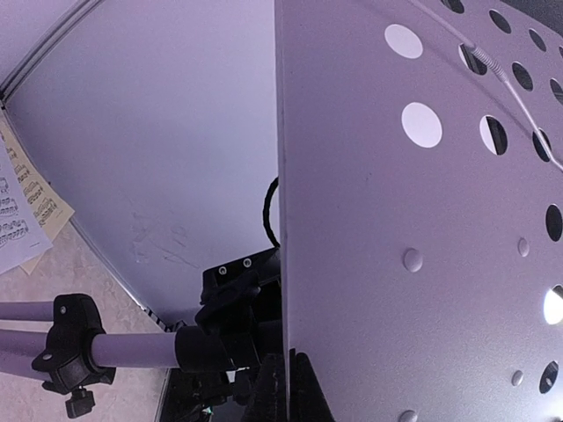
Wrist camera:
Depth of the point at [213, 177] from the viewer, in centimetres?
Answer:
The estimated depth of the point at [213, 177] from the camera is 62.3 cm.
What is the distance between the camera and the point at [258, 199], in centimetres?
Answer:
Along the camera's viewing axis, the point at [258, 199] is 64.9 cm out.
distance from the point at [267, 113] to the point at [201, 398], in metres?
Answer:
Between the point at [267, 113] and the point at [201, 398], the distance is 0.587 m.
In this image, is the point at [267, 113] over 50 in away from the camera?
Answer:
No.
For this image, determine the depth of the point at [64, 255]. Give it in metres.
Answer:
The point at [64, 255] sits 0.497 m from the camera.
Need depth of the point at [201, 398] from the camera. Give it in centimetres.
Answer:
From the lens, the point at [201, 398] is about 53.5 cm away.
